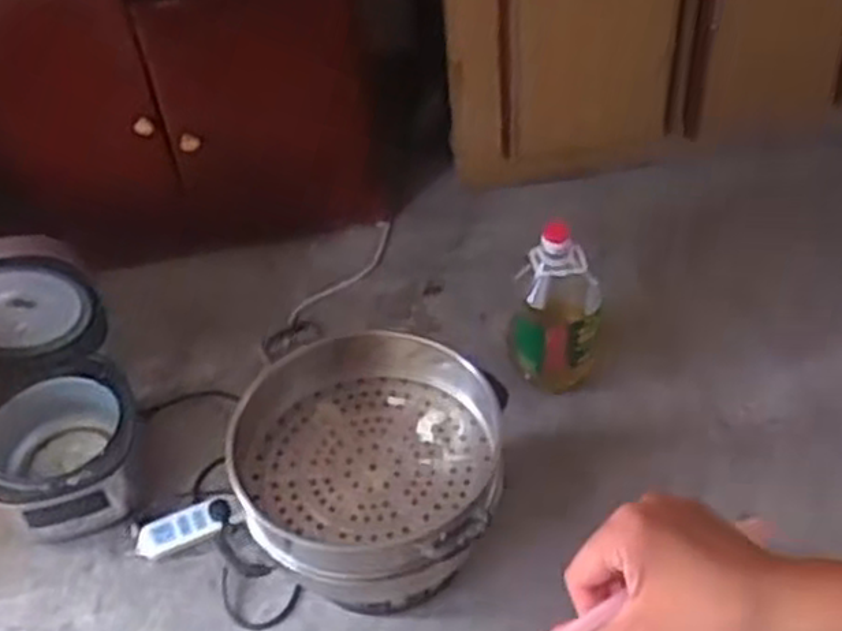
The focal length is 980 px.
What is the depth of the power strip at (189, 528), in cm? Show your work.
Endpoints: (134, 550), (237, 506)
True size ≈ 17.9 cm
Size in pixels = sqrt((237 - 134)^2 + (550 - 506)^2) = 112 px
Depth = focal length * true size / size in pixels = 980 * 17.9 / 112 = 156.6 cm
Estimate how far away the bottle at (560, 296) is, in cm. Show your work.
Endpoints: (568, 225), (536, 386)
True size ≈ 29.2 cm
Size in pixels = sqrt((568 - 536)^2 + (386 - 225)^2) = 164 px
Depth = focal length * true size / size in pixels = 980 * 29.2 / 164 = 174.5 cm
